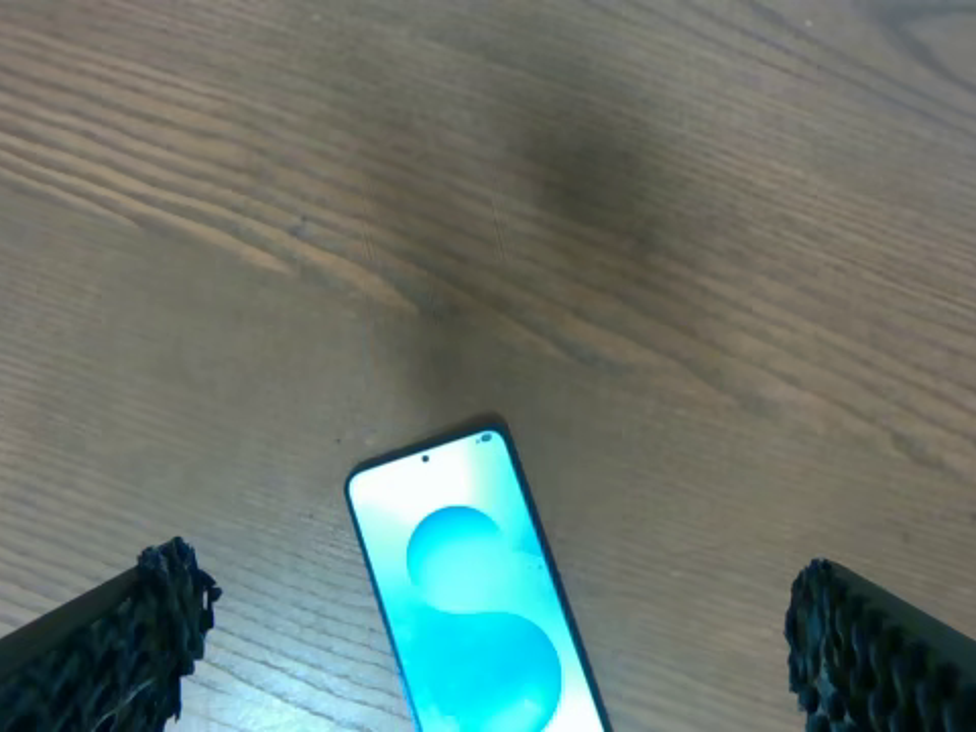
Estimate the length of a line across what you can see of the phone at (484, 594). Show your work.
True size: about 7.6 cm
Edge pixels: (387, 628), (556, 570)
Size in pixels = sqrt((556 - 387)^2 + (628 - 570)^2) = 179 px
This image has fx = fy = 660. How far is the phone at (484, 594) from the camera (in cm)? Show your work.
Depth = focal length * true size / size in pixels = 660 * 7.6 / 179 = 28.0 cm
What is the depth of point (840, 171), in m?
0.352
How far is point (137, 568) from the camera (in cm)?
8.9
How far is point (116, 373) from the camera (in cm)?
29.4
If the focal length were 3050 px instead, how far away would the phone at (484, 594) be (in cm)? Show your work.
Depth = focal length * true size / size in pixels = 3050 * 7.6 / 179 = 129.5 cm
